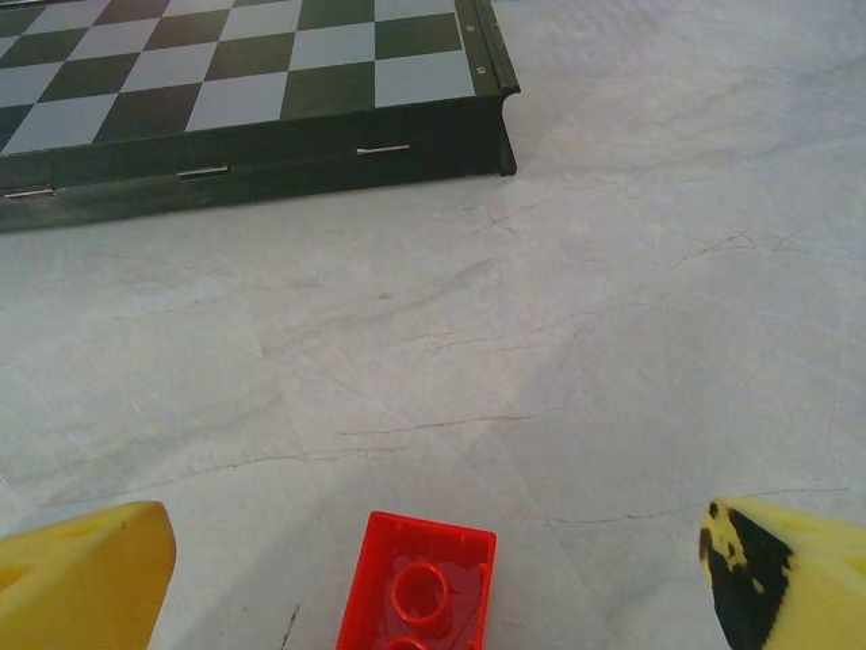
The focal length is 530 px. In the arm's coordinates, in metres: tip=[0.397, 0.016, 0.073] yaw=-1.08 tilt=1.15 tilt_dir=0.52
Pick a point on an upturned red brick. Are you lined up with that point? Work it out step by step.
Upturned red brick: pixel (417, 589)
Going straight down, the gripper lands at: (447, 586)
Gap right in the picture ~ -0.008 m
Gap up in the picture ~ 0.001 m
Picture right, in the arm's axes = (cos(yaw), sin(yaw)) = (cos(-1.08), sin(-1.08)) = (0.471, -0.882)
Picture up, in the arm's axes = (-sin(yaw), cos(yaw)) = (0.882, 0.471)
Move = gap right * picture right + gap up * picture up = -0.008 * (0.471, -0.882) + 0.001 * (0.882, 0.471) = (-0.003, 0.008) m
Goal = tip + move = (0.397, 0.016) + (-0.003, 0.008) = (0.394, 0.024) m
Distance to move = sqrt((-0.003)**2 + 0.008**2) = 0.009 m
Lined up (within 0.02 m)? 0.009 < 0.02, so yes
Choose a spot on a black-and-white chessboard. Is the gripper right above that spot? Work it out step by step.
Black-and-white chessboard: pixel (244, 80)
Going straight down, the gripper lands at: (447, 586)
Gap right in the picture ~ -0.086 m
Gap up in the picture ~ 0.207 m
Picture right, in the arm's axes = (cos(yaw), sin(yaw)) = (cos(-1.08), sin(-1.08)) = (0.471, -0.882)
Picture up, in the arm's axes = (-sin(yaw), cos(yaw)) = (0.882, 0.471)
Move = gap right * picture right + gap up * picture up = -0.086 * (0.471, -0.882) + 0.207 * (0.882, 0.471) = (0.142, 0.173) m
Goal = tip + move = (0.397, 0.016) + (0.142, 0.173) = (0.539, 0.189) m
Distance to move = sqrt(0.142**2 + 0.173**2) = 0.224 m
Lined up (within 0.02 m)? 0.224 >= 0.02, so no
